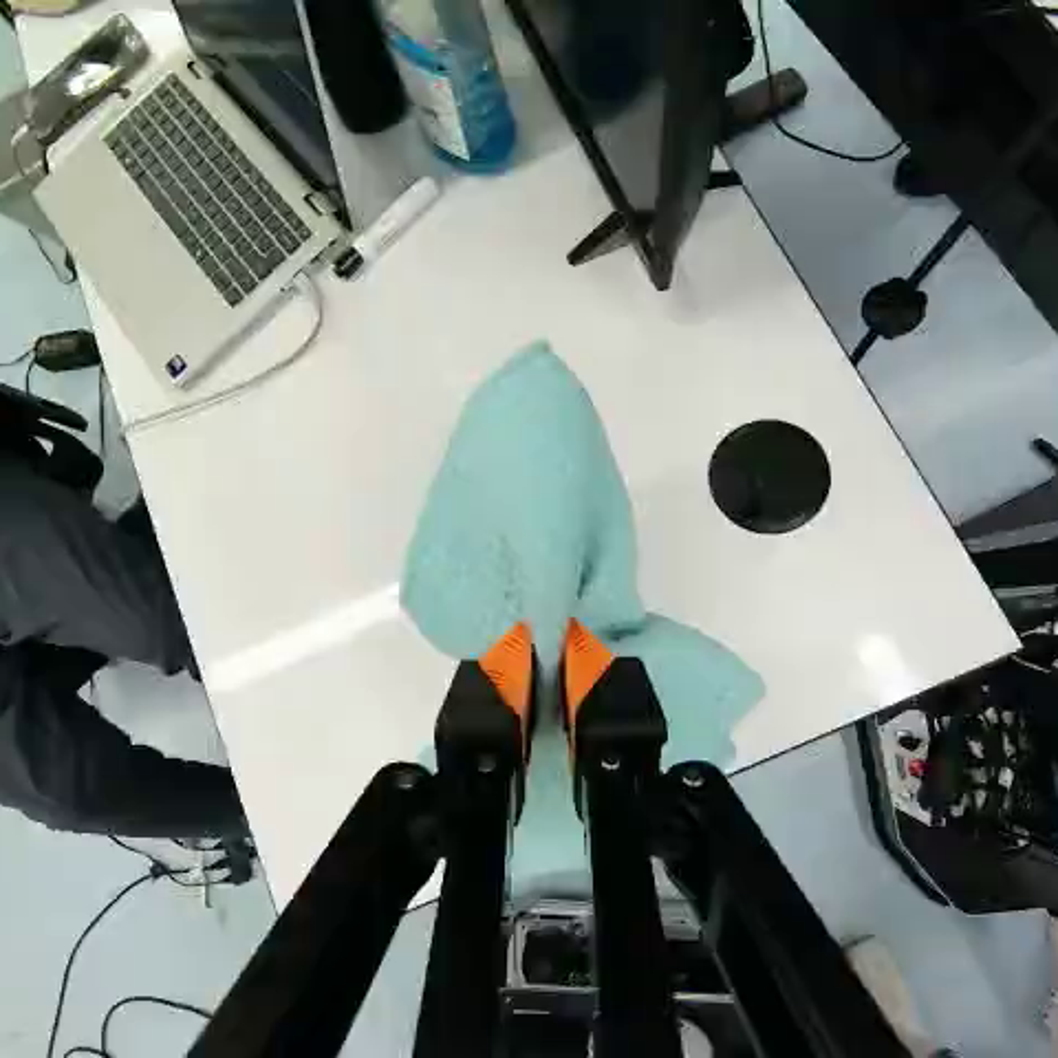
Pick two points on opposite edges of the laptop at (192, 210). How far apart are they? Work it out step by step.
Real span ~ 21.8 cm
Edges: (102, 295), (267, 140)
Span in the image = sqrt((267 - 102)**2 + (295 - 140)**2) = 226 px
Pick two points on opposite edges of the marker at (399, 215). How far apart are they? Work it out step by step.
Real span ~ 11.8 cm
Edges: (338, 277), (433, 182)
Span in the image = sqrt((433 - 338)**2 + (277 - 182)**2) = 134 px
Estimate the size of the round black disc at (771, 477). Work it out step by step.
Real span ~ 8.8 cm
Edges: (708, 477), (829, 477)
Span in the image = 829 - 708 = 121 px
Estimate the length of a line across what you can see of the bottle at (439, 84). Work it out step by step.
Real span ~ 7.5 cm
Edges: (407, 94), (497, 68)
Span in the image = sqrt((497 - 407)**2 + (94 - 68)**2) = 94 px
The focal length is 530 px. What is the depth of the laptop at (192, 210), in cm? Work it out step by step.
Depth = focal length * real span / span in the image = 530 * 21.8 / 226 = 51.1 cm
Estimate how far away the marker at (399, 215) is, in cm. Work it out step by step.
Depth = focal length * real span / span in the image = 530 * 11.8 / 134 = 46.7 cm
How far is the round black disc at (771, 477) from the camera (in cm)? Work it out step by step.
Depth = focal length * real span / span in the image = 530 * 8.8 / 121 = 38.5 cm
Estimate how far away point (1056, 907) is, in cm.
85.1
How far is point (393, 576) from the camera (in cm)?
43.1
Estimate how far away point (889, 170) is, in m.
1.181
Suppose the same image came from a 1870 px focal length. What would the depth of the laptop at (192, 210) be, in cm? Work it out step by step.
Depth = focal length * real span / span in the image = 1870 * 21.8 / 226 = 180.4 cm
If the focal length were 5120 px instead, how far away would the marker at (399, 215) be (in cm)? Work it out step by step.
Depth = focal length * real span / span in the image = 5120 * 11.8 / 134 = 450.9 cm
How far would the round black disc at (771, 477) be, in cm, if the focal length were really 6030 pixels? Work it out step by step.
Depth = focal length * real span / span in the image = 6030 * 8.8 / 121 = 438.5 cm
